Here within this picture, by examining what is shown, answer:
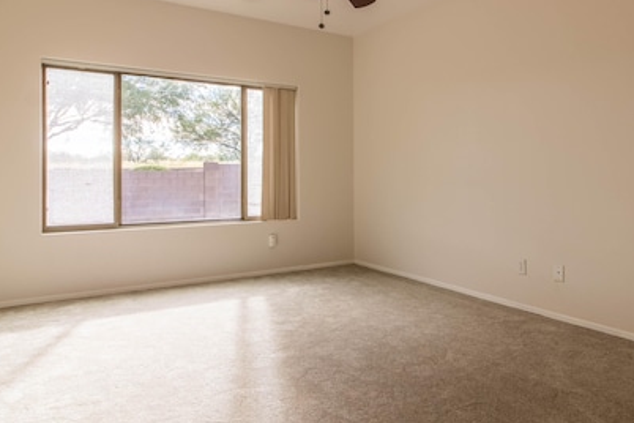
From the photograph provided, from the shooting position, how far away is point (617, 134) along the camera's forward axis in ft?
9.74

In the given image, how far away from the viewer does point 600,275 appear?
3.14 metres

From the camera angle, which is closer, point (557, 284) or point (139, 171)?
point (557, 284)

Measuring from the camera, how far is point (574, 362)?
2.65m

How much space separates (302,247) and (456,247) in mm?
1794

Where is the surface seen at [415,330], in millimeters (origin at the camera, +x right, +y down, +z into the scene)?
(689, 816, 3233)

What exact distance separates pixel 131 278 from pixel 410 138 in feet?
9.93

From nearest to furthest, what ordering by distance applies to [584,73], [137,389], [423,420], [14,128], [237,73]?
[423,420], [137,389], [584,73], [14,128], [237,73]

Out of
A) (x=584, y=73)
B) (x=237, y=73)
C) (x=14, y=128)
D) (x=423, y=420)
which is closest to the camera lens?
(x=423, y=420)

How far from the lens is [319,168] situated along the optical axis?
17.5 ft

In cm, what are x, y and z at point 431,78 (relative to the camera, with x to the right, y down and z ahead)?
(112, -131, 442)

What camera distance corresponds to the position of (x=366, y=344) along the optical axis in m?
2.99

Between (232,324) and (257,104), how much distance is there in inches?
101

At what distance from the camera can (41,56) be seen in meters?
3.97

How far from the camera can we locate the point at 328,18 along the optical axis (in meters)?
4.83

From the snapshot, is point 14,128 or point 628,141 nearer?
point 628,141

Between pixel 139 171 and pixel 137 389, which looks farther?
pixel 139 171

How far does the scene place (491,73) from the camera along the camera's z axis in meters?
3.81

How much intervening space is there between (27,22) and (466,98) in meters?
3.78

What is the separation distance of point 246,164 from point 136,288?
5.37 feet

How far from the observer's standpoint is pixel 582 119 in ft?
10.4

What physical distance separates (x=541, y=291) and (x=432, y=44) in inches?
96.6

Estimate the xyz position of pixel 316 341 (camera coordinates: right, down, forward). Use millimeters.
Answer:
(4, 834, 3067)
